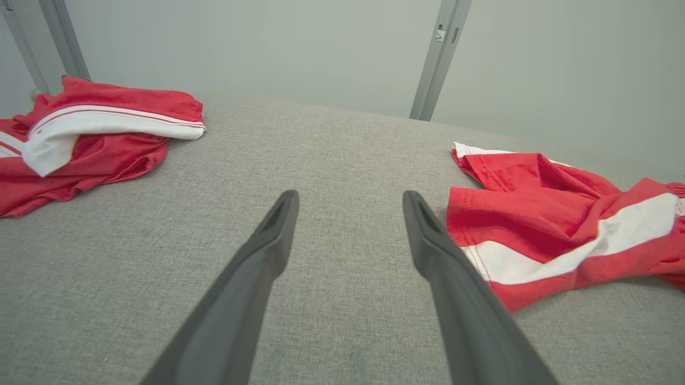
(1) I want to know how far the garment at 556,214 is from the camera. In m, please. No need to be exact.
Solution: 0.21 meters.
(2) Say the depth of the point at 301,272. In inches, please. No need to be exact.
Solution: 8 inches.
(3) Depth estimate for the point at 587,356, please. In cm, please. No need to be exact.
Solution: 17 centimeters.
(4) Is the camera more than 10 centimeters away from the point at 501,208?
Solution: Yes.
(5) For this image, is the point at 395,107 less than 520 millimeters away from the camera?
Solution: No.
